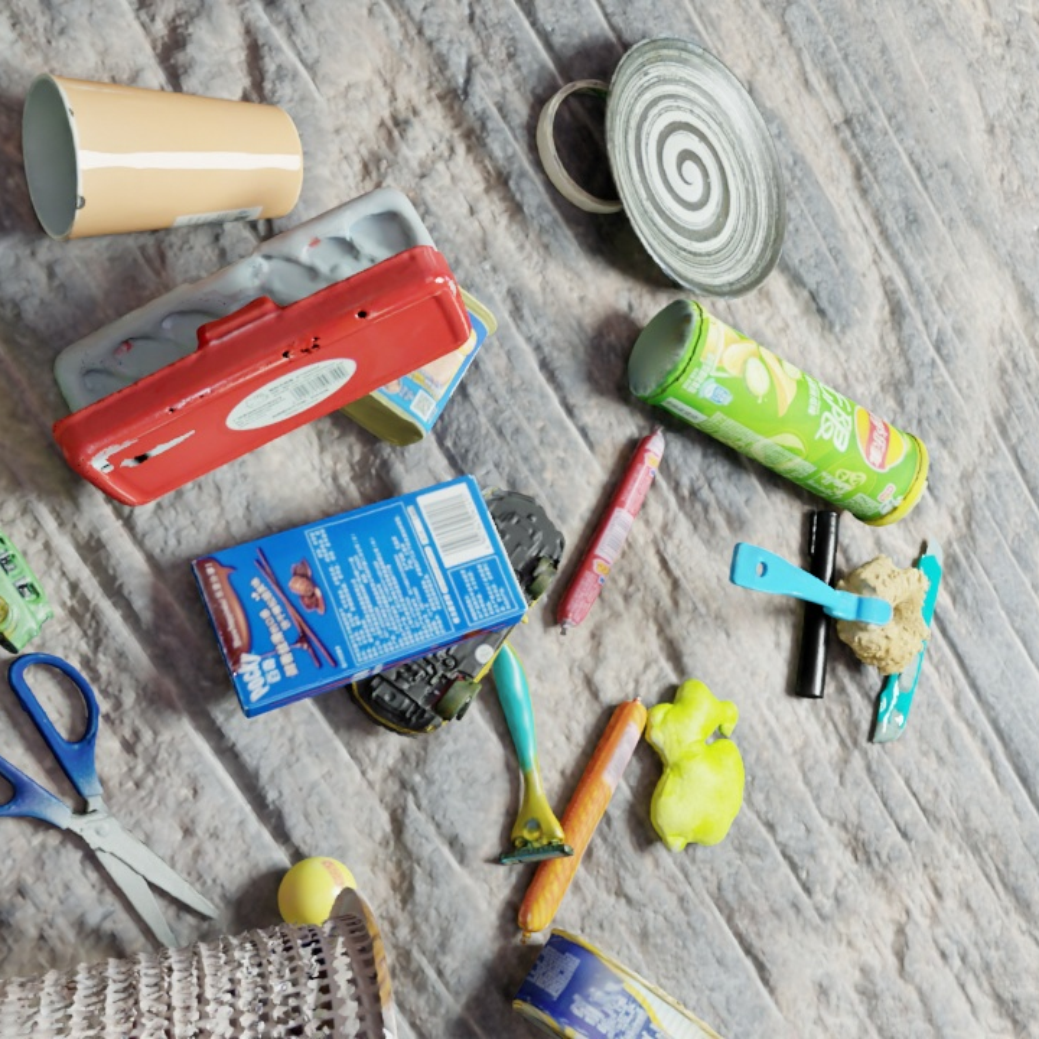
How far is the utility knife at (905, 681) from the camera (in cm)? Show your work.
Opposite edges: (938, 546), (883, 742)
Actual span across the view ≈ 14.8 cm
Span in pixels = √((938 - 883)² + (742 - 546)²) = 204 px
Focal length ≈ 1320 px
Depth = focal length × actual span / span in pixels = 1320 × 14.8 / 204 = 95.8 cm
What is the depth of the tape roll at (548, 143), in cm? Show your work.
Opposite edges: (574, 80), (591, 213)
Actual span across the view ≈ 8.7 cm
Span in pixels = √((591 - 574)² + (213 - 80)²) = 134 px
Depth = focal length × actual span / span in pixels = 1320 × 8.7 / 134 = 85.7 cm
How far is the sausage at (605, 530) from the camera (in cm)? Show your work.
Opposite edges: (663, 432), (563, 632)
Actual span across the view ≈ 14.0 cm
Span in pixels = √((663 - 563)² + (632 - 432)²) = 224 px
Depth = focal length × actual span / span in pixels = 1320 × 14.0 / 224 = 82.5 cm
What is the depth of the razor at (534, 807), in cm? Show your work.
Opposite edges: (507, 641), (515, 864)
Actual span across the view ≈ 13.0 cm
Span in pixels = √((515 - 507)² + (864 - 641)²) = 223 px
Depth = focal length × actual span / span in pixels = 1320 × 13.0 / 223 = 77.0 cm
